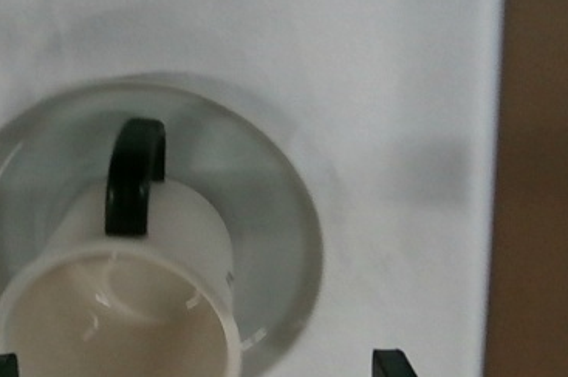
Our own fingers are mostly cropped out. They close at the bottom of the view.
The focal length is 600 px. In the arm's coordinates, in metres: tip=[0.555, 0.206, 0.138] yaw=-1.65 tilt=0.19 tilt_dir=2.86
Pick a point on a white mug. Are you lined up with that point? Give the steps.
White mug: pixel (132, 336)
Where the gripper would land: (220, 189)
Error right in the picture ≈ -0.046 m
Error up in the picture ≈ -0.076 m
Picture right, in the arm's axes = (cos(yaw), sin(yaw)) = (cos(-1.65), sin(-1.65)) = (-0.079, -0.997)
Picture up, in the arm's axes = (-sin(yaw), cos(yaw)) = (0.997, -0.079)
Move = error right * picture right + error up * picture up = -0.046 * (-0.079, -0.997) + (-0.076) * (0.997, -0.079) = (-0.072, 0.052) m
Target = tip + move = (0.555, 0.206) + (-0.072, 0.052) = (0.483, 0.258) m
Length of the move = sqrt((-0.072)^2 + 0.052^2) = 0.089 m
Lined up (within 0.02 m)? 0.089 >= 0.02, so no
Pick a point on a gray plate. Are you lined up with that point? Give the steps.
Gray plate: pixel (271, 220)
Where the gripper would land: (220, 189)
Error right in the picture ≈ 0.024 m
Error up in the picture ≈ -0.016 m
Picture right, in the arm's axes = (cos(yaw), sin(yaw)) = (cos(-1.65), sin(-1.65)) = (-0.079, -0.997)
Picture up, in the arm's axes = (-sin(yaw), cos(yaw)) = (0.997, -0.079)
Move = error right * picture right + error up * picture up = 0.024 * (-0.079, -0.997) + (-0.016) * (0.997, -0.079) = (-0.018, -0.023) m
Target = tip + move = (0.555, 0.206) + (-0.018, -0.023) = (0.537, 0.183) m
Length of the move = sqrt((-0.018)^2 + (-0.023)^2) = 0.029 m
Lined up (within 0.02 m)? 0.029 >= 0.02, so no
